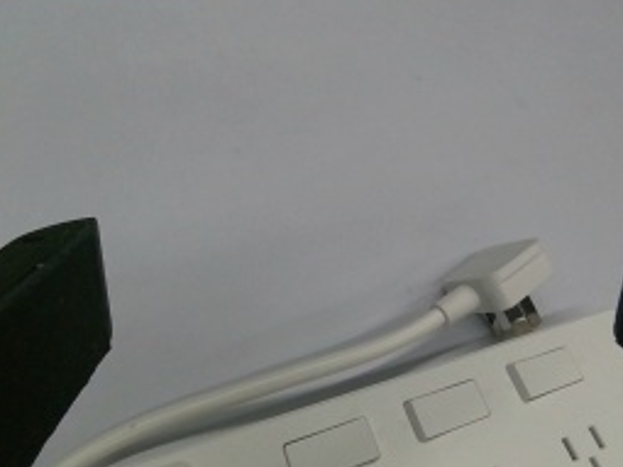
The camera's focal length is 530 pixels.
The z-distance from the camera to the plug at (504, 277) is 20.4 centimeters.
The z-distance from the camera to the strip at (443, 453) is 17.5 centimeters.
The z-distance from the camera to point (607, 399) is 19.5 centimeters.
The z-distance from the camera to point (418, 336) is 20.2 centimeters.
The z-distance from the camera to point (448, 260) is 24.6 centimeters.
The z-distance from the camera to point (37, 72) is 26.8 centimeters.
